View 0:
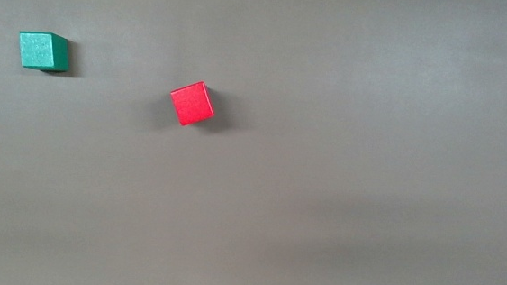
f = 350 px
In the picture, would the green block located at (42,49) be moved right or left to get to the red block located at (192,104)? Right
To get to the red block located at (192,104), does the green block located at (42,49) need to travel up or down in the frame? Down
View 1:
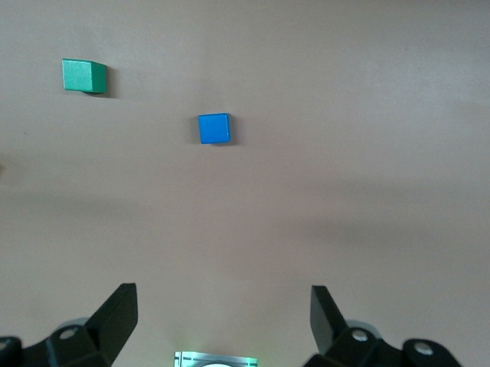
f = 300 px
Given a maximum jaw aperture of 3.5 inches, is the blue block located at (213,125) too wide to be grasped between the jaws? No
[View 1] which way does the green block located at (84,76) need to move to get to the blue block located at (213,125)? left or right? Right
